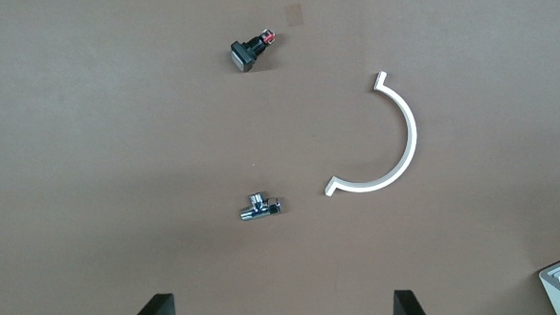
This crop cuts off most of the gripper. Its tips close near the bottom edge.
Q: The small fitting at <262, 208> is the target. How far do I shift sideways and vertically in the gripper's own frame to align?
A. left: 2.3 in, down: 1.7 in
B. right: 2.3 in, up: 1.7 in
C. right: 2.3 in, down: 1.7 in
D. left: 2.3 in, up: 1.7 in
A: A
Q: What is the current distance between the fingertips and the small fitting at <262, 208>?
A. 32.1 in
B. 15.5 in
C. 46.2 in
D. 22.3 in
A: B
